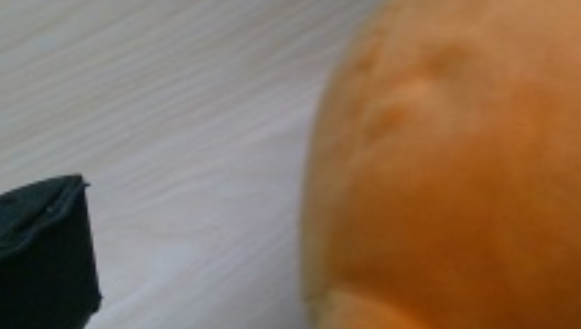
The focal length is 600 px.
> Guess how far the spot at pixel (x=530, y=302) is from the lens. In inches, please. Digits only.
4.3
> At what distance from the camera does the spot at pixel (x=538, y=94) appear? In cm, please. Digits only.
11.1
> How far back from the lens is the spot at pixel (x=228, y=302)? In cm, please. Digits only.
19.9
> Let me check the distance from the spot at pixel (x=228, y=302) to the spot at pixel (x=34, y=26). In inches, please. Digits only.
6.5
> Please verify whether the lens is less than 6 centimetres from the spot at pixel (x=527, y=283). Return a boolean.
False
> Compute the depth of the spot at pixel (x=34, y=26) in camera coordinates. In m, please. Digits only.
0.279
